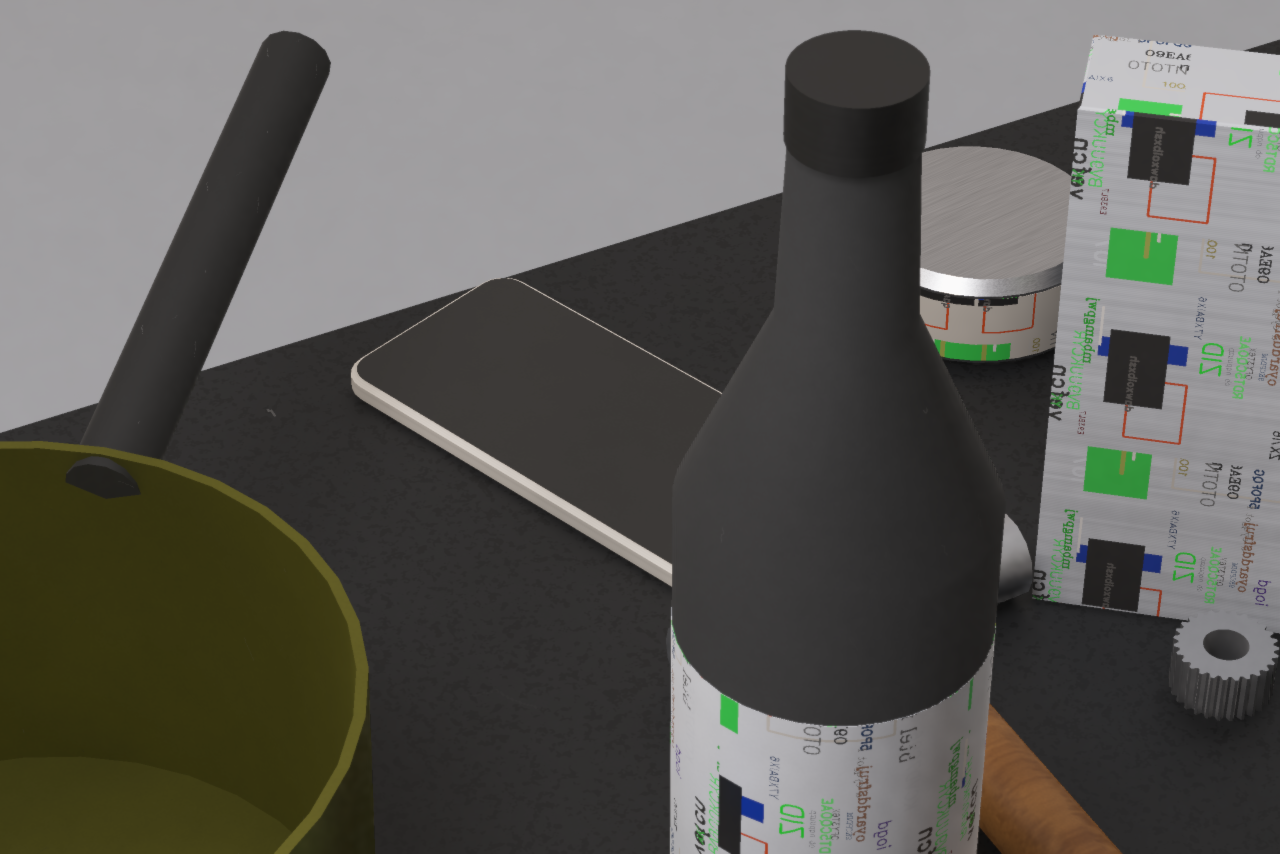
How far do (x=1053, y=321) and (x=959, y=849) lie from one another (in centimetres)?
33.0

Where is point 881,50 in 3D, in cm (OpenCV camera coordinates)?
(5.0, -7.8, 70.0)

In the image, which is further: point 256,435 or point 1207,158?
point 256,435

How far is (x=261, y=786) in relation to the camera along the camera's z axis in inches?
36.91

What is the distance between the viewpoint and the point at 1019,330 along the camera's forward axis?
3.599 feet

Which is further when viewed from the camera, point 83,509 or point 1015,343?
point 1015,343

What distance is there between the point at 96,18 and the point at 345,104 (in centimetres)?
23.9

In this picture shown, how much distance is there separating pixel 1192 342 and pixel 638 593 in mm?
188

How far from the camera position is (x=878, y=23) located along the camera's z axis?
2640 millimetres

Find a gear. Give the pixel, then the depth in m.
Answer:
(1223, 665), 0.972 m

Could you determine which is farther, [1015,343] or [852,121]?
[1015,343]

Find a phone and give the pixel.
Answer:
(548, 411)

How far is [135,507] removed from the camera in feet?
2.95

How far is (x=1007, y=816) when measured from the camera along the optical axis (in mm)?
918

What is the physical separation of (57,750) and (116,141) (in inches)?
62.96

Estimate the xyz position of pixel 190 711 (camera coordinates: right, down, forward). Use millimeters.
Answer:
(-125, 79, 938)

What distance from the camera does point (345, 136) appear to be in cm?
251.7

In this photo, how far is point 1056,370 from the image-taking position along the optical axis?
96.3 centimetres

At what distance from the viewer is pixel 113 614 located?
3.037 ft
